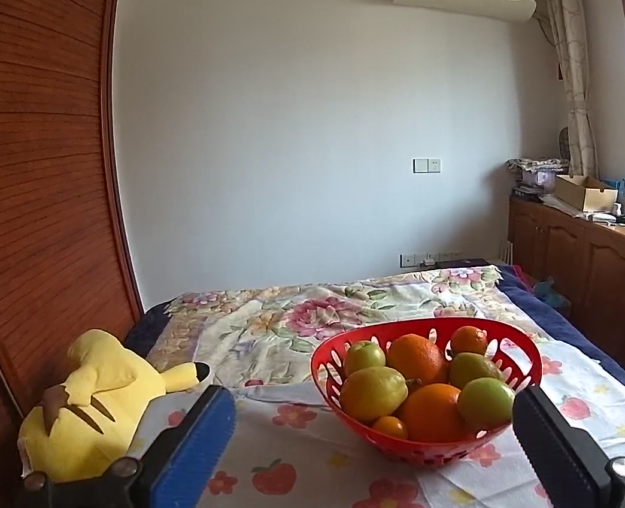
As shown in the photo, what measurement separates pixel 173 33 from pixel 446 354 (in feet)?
7.476

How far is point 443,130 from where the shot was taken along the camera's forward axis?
202.8 cm

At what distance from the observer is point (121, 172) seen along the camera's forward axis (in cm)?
206.0

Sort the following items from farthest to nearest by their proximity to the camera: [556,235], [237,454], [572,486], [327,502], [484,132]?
[484,132] > [556,235] > [237,454] > [327,502] > [572,486]

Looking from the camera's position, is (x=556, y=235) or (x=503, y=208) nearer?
(x=556, y=235)

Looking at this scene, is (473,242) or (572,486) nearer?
(572,486)

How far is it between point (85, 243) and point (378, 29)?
1859 millimetres

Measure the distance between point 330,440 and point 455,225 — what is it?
2063 millimetres

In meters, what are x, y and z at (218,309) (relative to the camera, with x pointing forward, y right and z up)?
(1.345, -0.357, -0.201)

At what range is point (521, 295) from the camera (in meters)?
1.264

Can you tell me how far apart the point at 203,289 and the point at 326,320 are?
128.9 centimetres

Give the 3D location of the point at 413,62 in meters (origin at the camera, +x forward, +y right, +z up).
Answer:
(1.908, 0.548, 1.148)

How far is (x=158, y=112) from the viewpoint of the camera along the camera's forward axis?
1.964m

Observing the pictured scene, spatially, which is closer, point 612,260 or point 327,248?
point 612,260

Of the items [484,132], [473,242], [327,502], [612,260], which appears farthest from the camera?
[473,242]

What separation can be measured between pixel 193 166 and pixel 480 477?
83.64 inches

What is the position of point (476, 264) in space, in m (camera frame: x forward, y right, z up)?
(2.086, 0.998, -0.053)

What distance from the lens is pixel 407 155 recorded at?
2.079 meters

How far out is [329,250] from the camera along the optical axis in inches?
88.26

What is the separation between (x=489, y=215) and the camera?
7.160 feet

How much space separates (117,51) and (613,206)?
297.4 cm

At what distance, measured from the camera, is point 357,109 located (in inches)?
78.67

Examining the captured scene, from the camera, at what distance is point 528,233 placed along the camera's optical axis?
195.2cm
